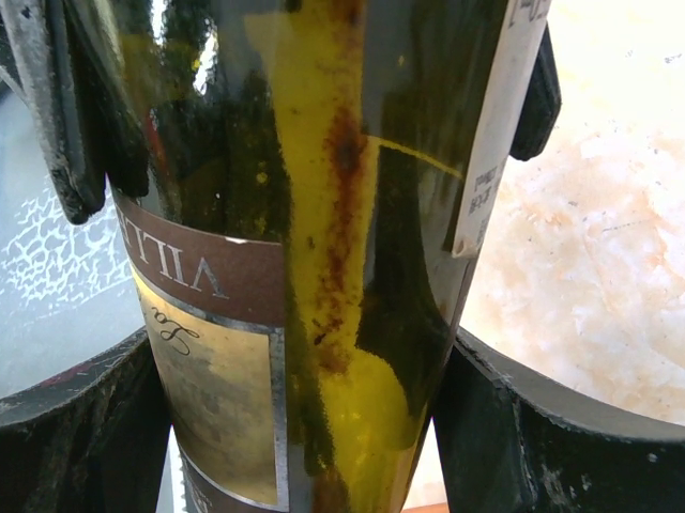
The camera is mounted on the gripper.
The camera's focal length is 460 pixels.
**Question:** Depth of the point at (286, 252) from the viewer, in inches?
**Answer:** Roughly 2.7 inches from the viewpoint.

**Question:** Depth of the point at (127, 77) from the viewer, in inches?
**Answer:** Roughly 2.3 inches from the viewpoint.

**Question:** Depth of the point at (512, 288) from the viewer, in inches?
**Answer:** Roughly 12.7 inches from the viewpoint.

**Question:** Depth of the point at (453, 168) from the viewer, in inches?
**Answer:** Roughly 2.7 inches from the viewpoint.

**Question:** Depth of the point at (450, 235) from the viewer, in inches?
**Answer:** Roughly 3.0 inches from the viewpoint.

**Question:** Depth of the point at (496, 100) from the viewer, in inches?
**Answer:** Roughly 2.6 inches from the viewpoint.

